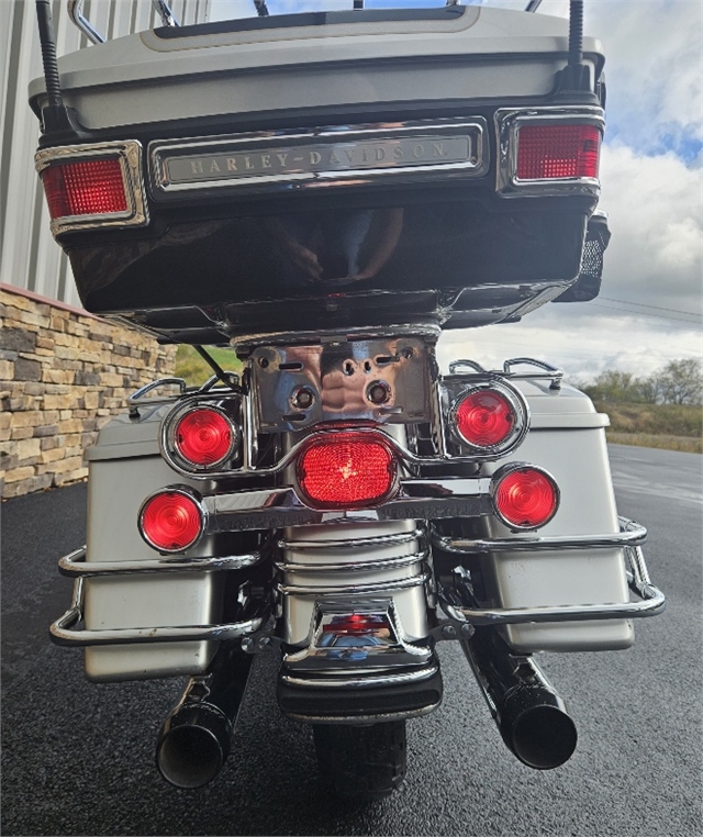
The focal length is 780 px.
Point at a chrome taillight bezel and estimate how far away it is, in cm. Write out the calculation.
Position in the image: (129, 181)
Opposite edges: (41, 149), (147, 209)
Apparent span = √((147 − 41)² + (209 − 149)²) = 122 px
True span ≈ 13.7 cm
Depth = focal length × true span ÷ apparent span = 780 × 13.7 ÷ 122 = 87.6 cm
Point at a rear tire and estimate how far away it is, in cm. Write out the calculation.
Position in the image: (361, 758)
Opposite edges: (316, 752), (405, 762)
Apparent span = √((405 − 316)² + (762 − 752)²) = 90 px
True span ≈ 11.3 cm
Depth = focal length × true span ÷ apparent span = 780 × 11.3 ÷ 90 = 97.9 cm
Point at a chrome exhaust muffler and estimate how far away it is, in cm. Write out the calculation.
Position in the image: (521, 702)
Opposite edges: (476, 629), (562, 763)
Apparent span = √((562 − 476)² + (763 − 629)²) = 159 px
True span ≈ 17.5 cm
Depth = focal length × true span ÷ apparent span = 780 × 17.5 ÷ 159 = 85.8 cm
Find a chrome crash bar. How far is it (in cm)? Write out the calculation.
Position in the image: (565, 612)
Opposite edges: (442, 596), (648, 575)
Apparent span = √((648 − 442)² + (596 − 575)²) = 207 px
True span ≈ 24.4 cm
Depth = focal length × true span ÷ apparent span = 780 × 24.4 ÷ 207 = 91.9 cm
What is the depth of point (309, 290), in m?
0.907
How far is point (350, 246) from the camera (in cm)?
88.5
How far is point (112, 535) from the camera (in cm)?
96.7
